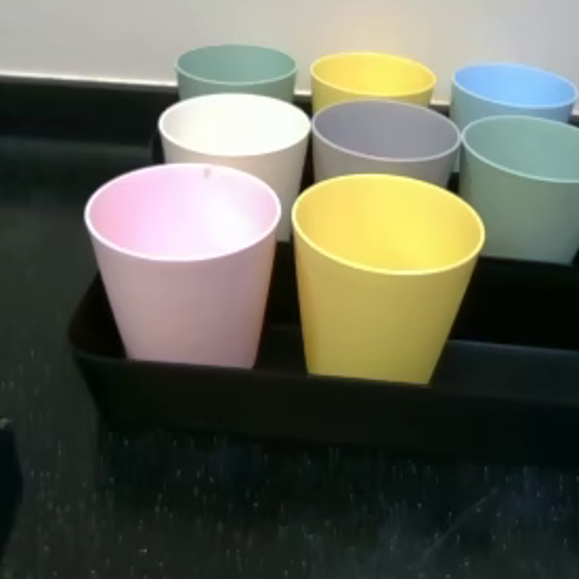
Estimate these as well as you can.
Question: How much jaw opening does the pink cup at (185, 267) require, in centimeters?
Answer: 6.5 centimeters

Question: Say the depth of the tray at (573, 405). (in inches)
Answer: 10.2 inches

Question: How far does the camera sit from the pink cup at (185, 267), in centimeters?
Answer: 24.1 centimeters

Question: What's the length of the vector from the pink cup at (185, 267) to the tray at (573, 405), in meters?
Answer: 0.155 meters

